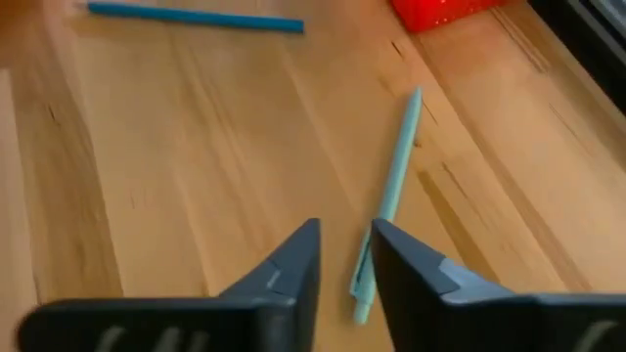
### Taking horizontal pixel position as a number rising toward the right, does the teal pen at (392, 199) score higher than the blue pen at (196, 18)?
Yes.

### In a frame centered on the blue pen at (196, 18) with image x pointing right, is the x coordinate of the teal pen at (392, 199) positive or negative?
Positive.

